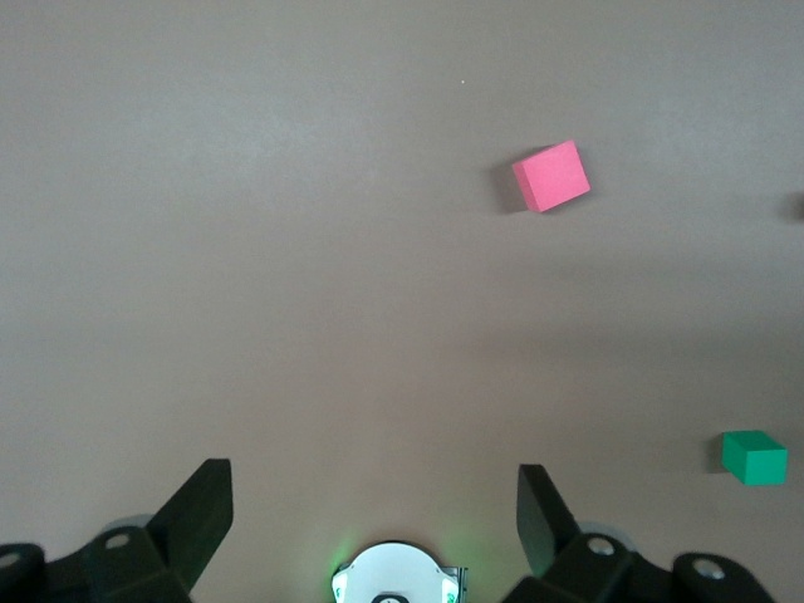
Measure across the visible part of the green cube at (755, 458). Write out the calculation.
Actual span ≈ 6.9 cm
Edges: (755, 431), (755, 484)
Span in pixels = 484 − 431 = 53 px
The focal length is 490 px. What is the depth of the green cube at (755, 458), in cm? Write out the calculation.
Distance = focal length × actual span / span in pixels = 490 × 6.9 / 53 = 63.8 cm
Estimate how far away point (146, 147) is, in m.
0.599
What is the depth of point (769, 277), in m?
0.605
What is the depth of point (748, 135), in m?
0.566
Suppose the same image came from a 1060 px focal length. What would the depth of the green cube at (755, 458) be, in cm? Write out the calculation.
Distance = focal length × actual span / span in pixels = 1060 × 6.9 / 53 = 138.0 cm
